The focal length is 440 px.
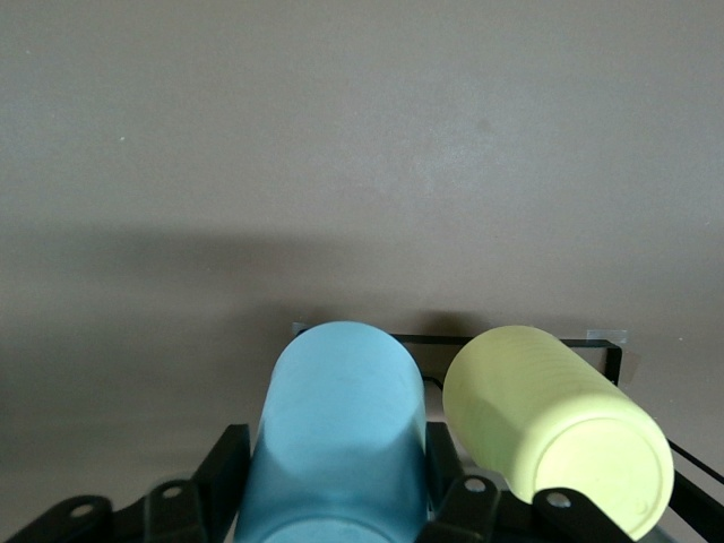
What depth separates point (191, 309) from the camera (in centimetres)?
28.9

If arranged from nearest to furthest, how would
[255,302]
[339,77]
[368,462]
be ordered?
[368,462] < [339,77] < [255,302]

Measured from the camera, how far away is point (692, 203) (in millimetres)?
306

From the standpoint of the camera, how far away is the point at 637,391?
0.329 m

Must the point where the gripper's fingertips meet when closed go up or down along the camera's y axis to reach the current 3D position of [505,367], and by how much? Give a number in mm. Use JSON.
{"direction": "up", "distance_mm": 20}

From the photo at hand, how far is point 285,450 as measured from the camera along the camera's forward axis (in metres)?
0.128

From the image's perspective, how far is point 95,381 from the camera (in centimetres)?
29.2

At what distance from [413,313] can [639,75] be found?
0.217 meters

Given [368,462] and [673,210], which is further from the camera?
[673,210]

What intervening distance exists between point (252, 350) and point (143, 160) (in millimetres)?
140

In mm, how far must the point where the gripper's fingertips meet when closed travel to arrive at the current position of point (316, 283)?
143

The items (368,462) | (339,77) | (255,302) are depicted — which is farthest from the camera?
(255,302)

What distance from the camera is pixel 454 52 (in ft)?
0.900

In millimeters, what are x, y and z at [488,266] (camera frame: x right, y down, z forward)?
(84, -7, 301)

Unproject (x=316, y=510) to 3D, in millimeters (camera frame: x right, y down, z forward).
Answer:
(-12, 59, 110)

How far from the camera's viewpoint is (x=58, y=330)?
0.933 feet

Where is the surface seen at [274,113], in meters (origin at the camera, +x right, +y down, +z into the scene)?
(-0.057, -0.101, 0.272)

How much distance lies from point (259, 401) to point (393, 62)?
0.788 ft

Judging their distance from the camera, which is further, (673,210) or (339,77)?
(673,210)

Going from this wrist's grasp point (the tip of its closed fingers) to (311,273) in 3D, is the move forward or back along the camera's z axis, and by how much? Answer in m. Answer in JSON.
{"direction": "forward", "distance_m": 0.127}

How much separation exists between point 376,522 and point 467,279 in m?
0.212

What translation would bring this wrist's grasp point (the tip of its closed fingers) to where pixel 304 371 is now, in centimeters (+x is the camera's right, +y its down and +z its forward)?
(-1.2, -2.6, 0.1)

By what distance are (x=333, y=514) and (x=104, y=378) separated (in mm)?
248

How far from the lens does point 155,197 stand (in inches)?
10.81

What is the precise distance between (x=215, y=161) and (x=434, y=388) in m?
0.213

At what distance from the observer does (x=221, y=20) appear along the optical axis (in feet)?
0.852
